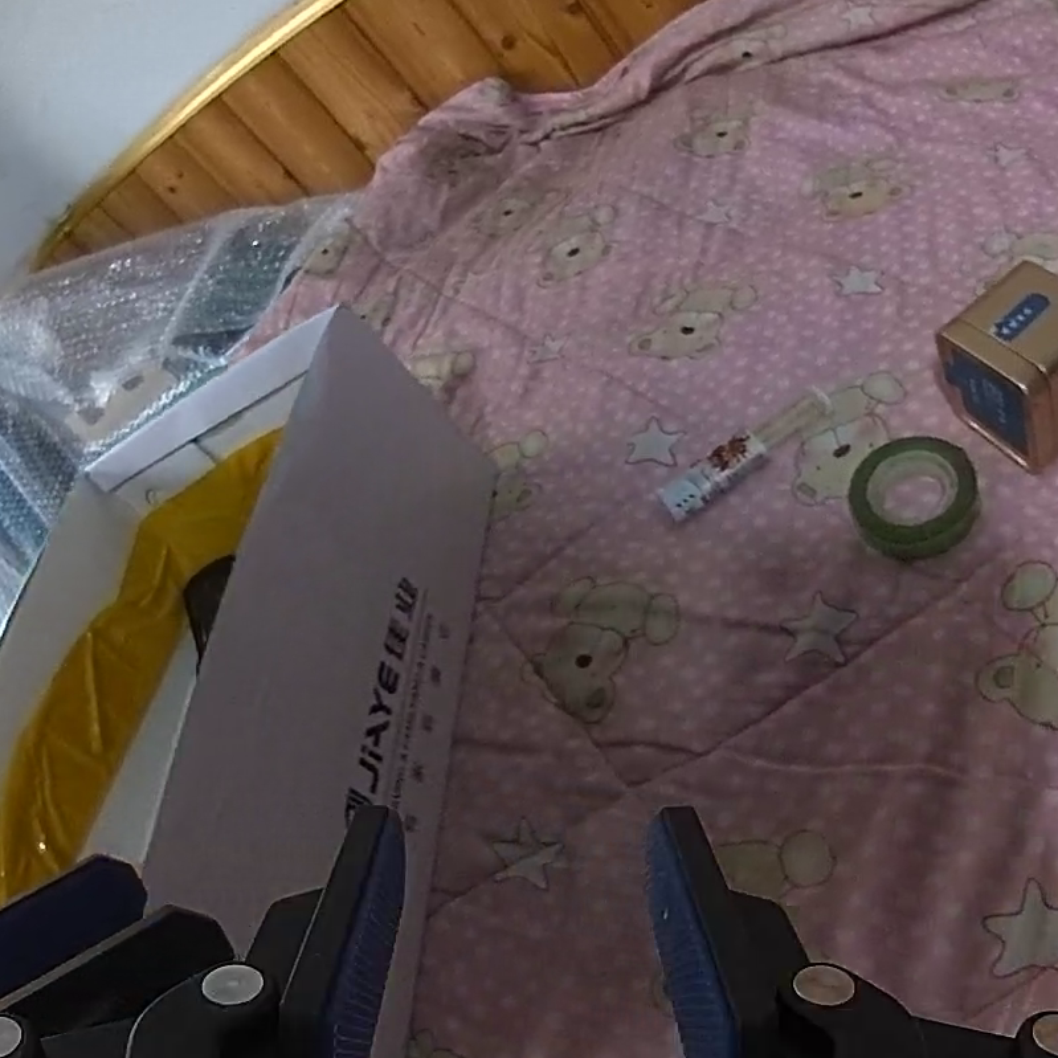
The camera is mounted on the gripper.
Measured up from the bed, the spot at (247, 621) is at 0.110m.
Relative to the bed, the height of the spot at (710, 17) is 0.063m.
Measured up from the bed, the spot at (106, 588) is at 0.075m.
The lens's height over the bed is 0.233m.
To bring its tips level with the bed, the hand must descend 0.127m.
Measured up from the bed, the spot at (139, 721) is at 0.024m.
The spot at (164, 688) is 0.016m above the bed.
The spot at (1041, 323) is 0.044m above the bed.
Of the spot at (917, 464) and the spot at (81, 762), the spot at (81, 762) is higher.
